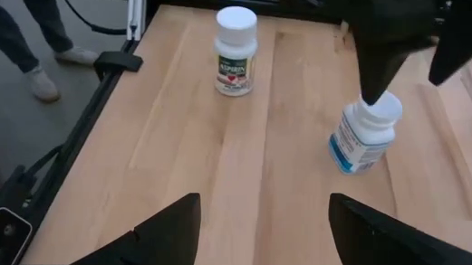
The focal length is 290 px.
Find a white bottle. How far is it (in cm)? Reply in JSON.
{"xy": [362, 137], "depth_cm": 26.9}
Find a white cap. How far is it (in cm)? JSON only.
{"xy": [236, 17], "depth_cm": 31.1}
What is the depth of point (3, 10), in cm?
123.9
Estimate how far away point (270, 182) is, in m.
0.303
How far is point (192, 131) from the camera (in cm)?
33.5
